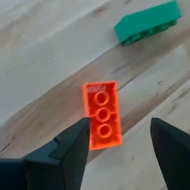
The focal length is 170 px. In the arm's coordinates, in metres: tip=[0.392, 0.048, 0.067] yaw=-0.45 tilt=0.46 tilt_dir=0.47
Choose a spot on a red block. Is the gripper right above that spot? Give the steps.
Red block: pixel (102, 114)
Where the gripper would land: (100, 117)
Gap right in the image ≈ 0.002 m
Gap up in the image ≈ 0.002 m
Image right, in the arm's axes = (cos(yaw), sin(yaw)) = (cos(-0.45), sin(-0.45)) = (0.900, -0.435)
Image up, in the arm's axes = (-sin(yaw), cos(yaw)) = (0.435, 0.900)
Move = gap right * image right + gap up * image up = 0.002 * (0.900, -0.435) + 0.002 * (0.435, 0.900) = (0.003, 0.001) m
New position = tip + move = (0.392, 0.048) + (0.003, 0.001) = (0.395, 0.049) m
Distance to move = sqrt(0.003^2 + 0.001^2) = 0.003 m
Lined up (within 0.02 m)? 0.003 < 0.02, so yes
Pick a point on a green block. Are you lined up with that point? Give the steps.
Green block: pixel (148, 22)
Where the gripper would land: (100, 117)
Gap right in the image ≈ 0.046 m
Gap up in the image ≈ 0.094 m
Image right, in the arm's axes = (cos(yaw), sin(yaw)) = (cos(-0.45), sin(-0.45)) = (0.900, -0.435)
Image up, in the arm's axes = (-sin(yaw), cos(yaw)) = (0.435, 0.900)
Move = gap right * image right + gap up * image up = 0.046 * (0.900, -0.435) + 0.094 * (0.435, 0.900) = (0.082, 0.065) m
New position = tip + move = (0.392, 0.048) + (0.082, 0.065) = (0.474, 0.113) m
Distance to move = sqrt(0.082^2 + 0.065^2) = 0.105 m
Lined up (within 0.02 m)? 0.105 >= 0.02, so no
